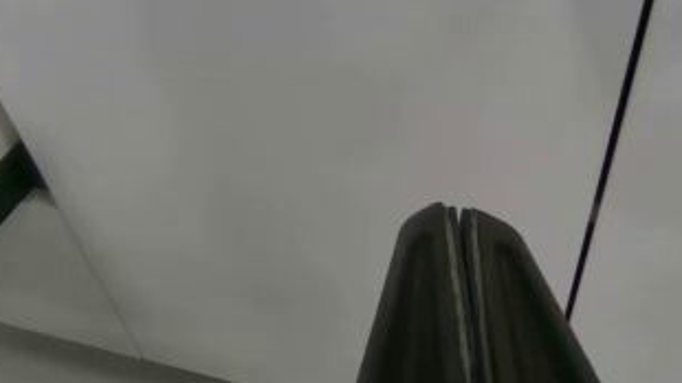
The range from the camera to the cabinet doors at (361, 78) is 39.7 centimeters.
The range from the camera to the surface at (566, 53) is 33.5 centimeters.
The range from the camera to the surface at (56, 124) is 52.3 centimeters.
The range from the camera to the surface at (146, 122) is 48.9 centimeters.
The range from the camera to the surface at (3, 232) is 64.8 centimeters.
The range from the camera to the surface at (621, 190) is 37.5 centimeters.
